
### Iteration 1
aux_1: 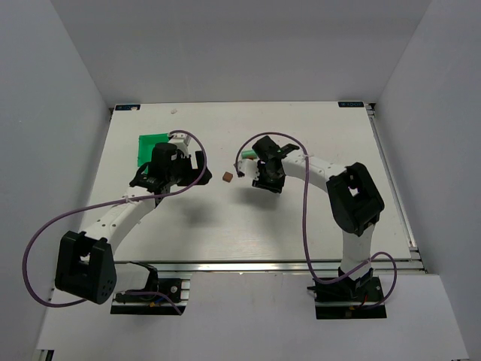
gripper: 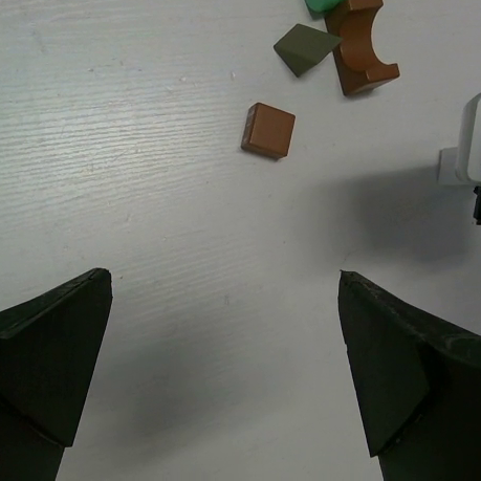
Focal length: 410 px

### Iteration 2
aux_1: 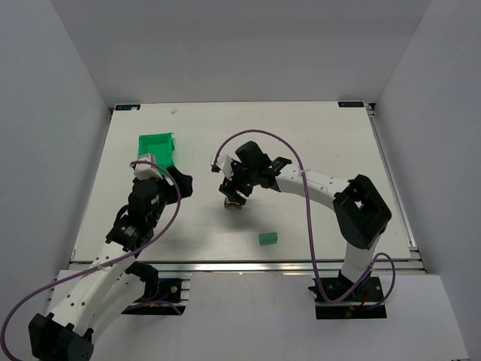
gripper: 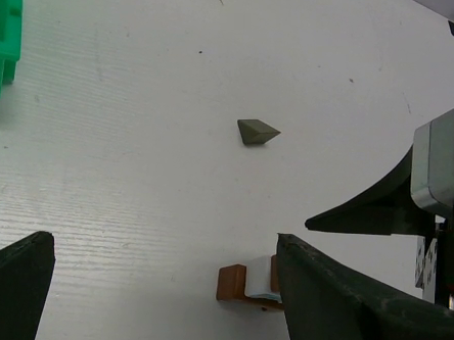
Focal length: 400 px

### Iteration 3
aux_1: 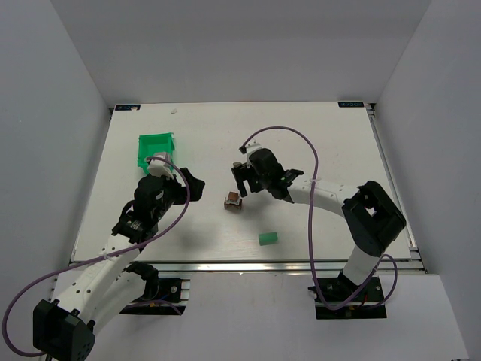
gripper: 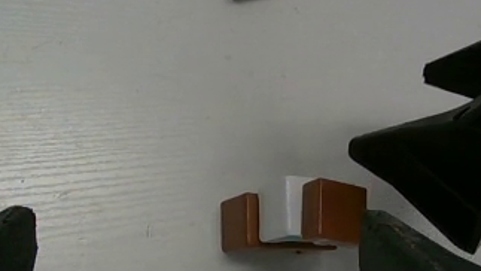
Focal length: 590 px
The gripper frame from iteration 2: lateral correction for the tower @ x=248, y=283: right
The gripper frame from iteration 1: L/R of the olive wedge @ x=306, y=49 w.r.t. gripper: right
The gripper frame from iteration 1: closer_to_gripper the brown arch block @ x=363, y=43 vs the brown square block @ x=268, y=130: the brown square block
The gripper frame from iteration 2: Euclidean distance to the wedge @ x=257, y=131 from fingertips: 0.280 meters
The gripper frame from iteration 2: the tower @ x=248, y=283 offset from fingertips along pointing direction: 0.073 meters
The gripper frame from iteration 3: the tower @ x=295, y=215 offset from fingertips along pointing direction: 0.080 meters
